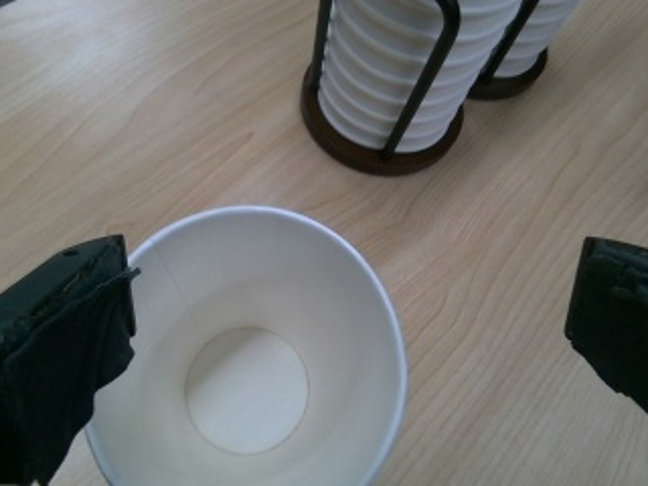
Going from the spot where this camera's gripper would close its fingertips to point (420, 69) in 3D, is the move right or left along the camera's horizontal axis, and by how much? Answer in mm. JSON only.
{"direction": "right", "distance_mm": 41}

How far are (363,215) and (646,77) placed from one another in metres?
0.265

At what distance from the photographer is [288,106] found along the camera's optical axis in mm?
288

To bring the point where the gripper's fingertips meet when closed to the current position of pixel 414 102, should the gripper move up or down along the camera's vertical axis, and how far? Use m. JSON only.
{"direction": "up", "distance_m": 0.075}

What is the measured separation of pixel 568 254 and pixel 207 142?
9.09 inches

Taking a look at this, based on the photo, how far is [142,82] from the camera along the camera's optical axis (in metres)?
0.279

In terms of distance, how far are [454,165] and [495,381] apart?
13.5 cm

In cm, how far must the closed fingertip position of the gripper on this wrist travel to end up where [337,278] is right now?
3.4

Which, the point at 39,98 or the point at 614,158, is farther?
the point at 614,158

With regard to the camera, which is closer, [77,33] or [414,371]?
[414,371]

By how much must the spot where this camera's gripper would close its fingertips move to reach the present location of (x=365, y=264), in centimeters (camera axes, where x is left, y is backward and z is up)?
(-0.8, -1.9, 0.1)

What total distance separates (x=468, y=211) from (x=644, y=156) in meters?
0.146

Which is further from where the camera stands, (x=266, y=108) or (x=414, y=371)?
(x=266, y=108)

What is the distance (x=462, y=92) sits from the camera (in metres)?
0.240

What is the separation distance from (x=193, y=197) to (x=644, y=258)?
0.736ft

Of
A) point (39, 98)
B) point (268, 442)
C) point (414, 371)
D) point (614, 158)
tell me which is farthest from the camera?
point (614, 158)

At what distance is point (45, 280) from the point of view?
6.8cm

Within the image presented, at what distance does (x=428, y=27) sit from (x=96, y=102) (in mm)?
204

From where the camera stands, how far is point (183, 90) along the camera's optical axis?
0.281 m

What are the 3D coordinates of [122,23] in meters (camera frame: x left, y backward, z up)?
(0.140, -0.296, 0.152)

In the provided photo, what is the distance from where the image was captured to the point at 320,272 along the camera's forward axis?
0.498 ft

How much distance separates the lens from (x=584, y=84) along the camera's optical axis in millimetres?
336

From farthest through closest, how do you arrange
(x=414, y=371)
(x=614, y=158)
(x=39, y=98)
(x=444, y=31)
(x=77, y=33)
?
1. (x=614, y=158)
2. (x=77, y=33)
3. (x=39, y=98)
4. (x=414, y=371)
5. (x=444, y=31)

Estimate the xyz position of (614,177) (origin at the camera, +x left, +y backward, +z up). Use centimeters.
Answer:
(-19.6, -30.4, 4.4)

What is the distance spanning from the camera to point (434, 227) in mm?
268

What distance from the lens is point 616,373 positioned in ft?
0.247

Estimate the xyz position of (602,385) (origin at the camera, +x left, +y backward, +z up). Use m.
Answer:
(-0.151, -0.244, -0.077)
